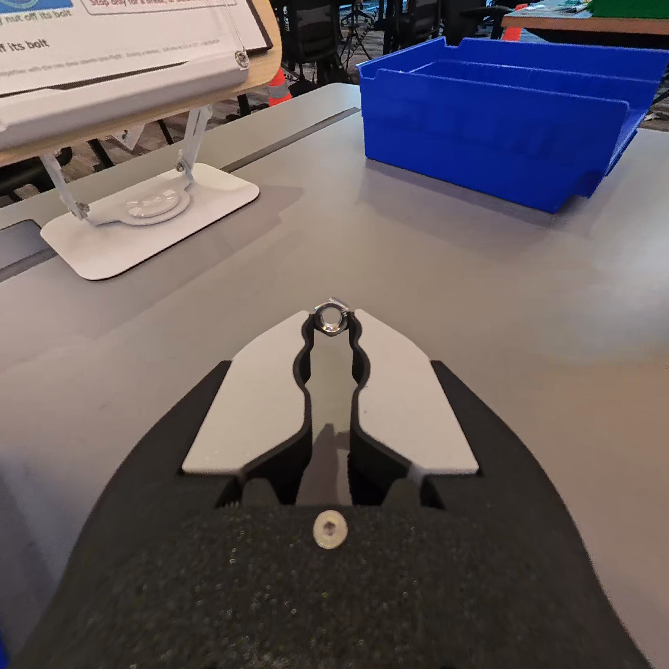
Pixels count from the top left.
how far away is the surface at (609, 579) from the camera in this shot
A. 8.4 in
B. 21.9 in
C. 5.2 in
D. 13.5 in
C. 5.2 in
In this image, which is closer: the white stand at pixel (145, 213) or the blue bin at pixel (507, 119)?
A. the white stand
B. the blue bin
B. the blue bin
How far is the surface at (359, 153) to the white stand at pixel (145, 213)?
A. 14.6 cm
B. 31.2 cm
B. 31.2 cm
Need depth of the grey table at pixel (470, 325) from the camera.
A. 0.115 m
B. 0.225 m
B. 0.225 m
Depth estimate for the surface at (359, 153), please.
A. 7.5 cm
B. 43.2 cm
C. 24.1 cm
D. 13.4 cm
B. 43.2 cm
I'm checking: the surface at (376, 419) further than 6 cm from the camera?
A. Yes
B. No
A. Yes
